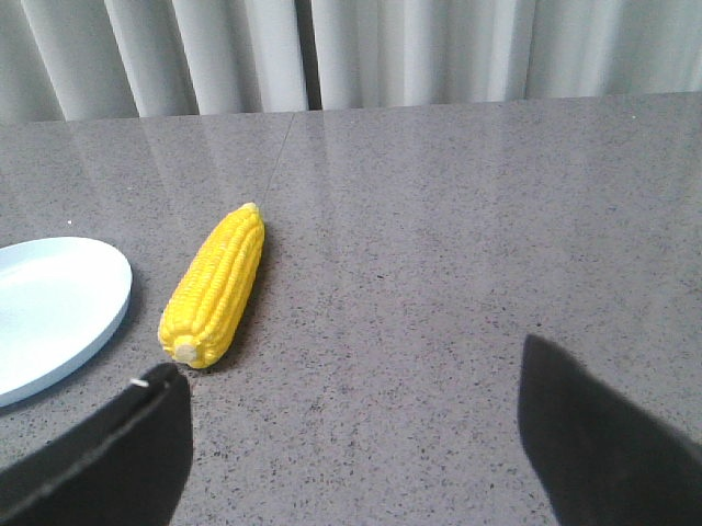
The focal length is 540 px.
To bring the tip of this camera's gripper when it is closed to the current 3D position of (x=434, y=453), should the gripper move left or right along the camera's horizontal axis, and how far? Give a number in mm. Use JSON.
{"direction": "right", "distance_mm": 47}

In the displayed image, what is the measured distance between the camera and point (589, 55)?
0.696 m

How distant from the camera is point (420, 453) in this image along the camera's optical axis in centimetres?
31.3

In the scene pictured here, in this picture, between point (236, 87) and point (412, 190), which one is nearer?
point (412, 190)

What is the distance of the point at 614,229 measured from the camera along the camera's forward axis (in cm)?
47.2

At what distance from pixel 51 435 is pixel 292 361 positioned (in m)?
0.157

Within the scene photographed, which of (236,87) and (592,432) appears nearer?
(592,432)

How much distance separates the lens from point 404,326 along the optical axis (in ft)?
1.301

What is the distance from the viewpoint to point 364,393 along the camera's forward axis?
350 millimetres

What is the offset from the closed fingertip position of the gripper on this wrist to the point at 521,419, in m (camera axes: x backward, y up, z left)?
(-0.001, -0.005, -0.035)

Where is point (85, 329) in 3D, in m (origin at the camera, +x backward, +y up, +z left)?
(-0.411, -0.060, 0.198)

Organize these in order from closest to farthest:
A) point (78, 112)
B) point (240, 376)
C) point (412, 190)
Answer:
point (240, 376) → point (412, 190) → point (78, 112)

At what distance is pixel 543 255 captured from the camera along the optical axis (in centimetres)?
45.0

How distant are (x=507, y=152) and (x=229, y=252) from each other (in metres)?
0.346

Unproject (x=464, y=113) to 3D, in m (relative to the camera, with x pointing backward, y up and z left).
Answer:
(-0.692, 0.175, -0.149)

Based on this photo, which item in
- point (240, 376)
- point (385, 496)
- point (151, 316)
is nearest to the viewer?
point (385, 496)

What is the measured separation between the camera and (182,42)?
71.8 centimetres

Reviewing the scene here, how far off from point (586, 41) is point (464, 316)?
0.478 m

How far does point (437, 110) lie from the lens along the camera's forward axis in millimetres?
708

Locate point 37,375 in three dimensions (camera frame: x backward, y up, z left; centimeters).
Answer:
(-35.6, -8.2, 20.2)

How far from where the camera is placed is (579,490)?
0.092 m

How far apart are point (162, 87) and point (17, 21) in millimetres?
198

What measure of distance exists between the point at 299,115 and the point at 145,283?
0.357 metres

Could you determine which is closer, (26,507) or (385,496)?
(26,507)

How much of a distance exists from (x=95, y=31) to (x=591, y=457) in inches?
31.81

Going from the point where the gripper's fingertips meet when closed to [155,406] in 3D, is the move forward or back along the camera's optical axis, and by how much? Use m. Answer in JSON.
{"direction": "back", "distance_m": 0.020}

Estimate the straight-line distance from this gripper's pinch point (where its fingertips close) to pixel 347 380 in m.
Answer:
0.249
